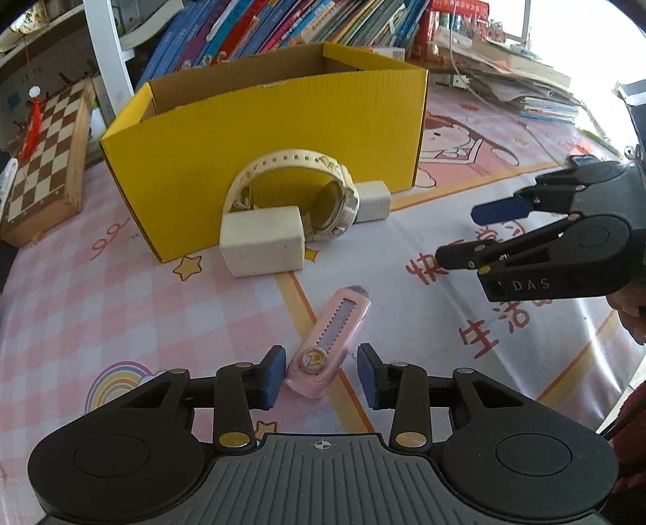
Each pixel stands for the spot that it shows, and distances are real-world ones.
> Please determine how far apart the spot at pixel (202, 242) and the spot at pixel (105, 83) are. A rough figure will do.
374 mm
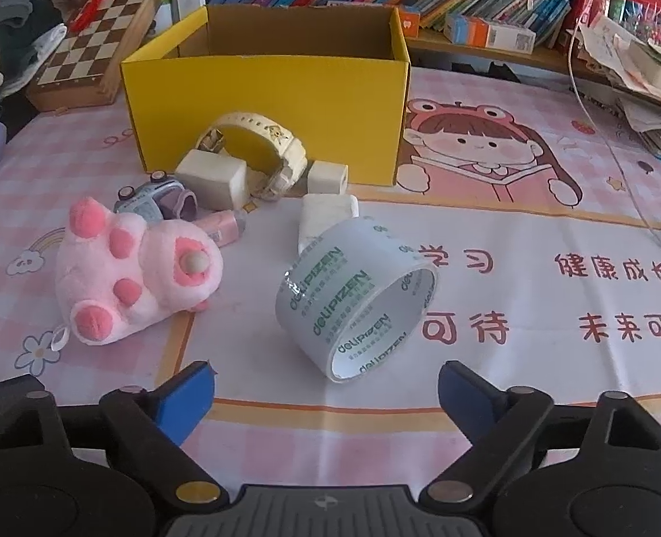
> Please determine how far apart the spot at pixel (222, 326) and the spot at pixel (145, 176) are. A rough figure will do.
202 mm
